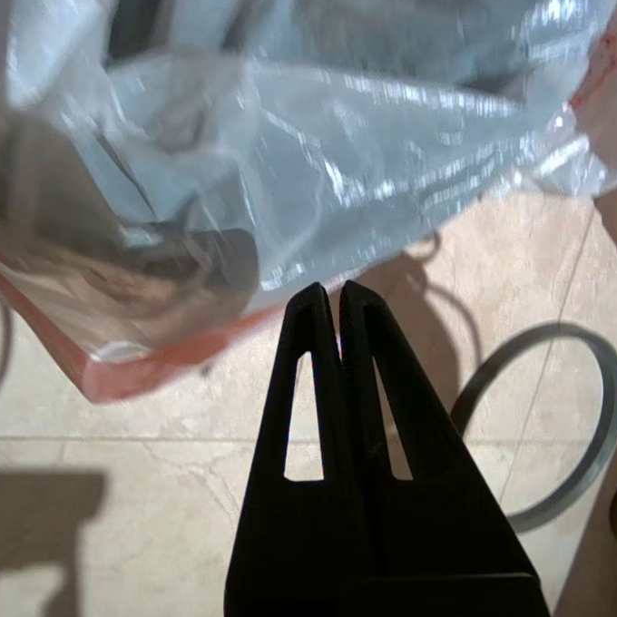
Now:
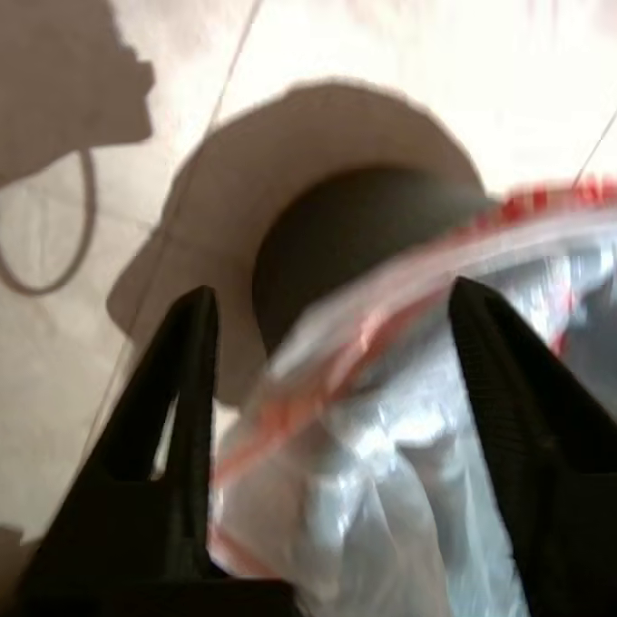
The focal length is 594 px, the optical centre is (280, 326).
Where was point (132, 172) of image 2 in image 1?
out of view
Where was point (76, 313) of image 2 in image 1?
out of view
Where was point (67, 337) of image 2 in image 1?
out of view
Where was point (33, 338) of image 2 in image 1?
out of view
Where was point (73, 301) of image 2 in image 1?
out of view
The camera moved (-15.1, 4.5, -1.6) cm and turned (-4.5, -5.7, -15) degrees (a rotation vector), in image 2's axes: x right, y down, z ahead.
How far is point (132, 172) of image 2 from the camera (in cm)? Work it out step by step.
Same point in image 1: out of view, so can't triangulate
Depth ≈ 42.3 cm
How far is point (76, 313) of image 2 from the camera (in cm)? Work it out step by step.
Same point in image 1: out of view, so can't triangulate
Depth ≈ 46.3 cm
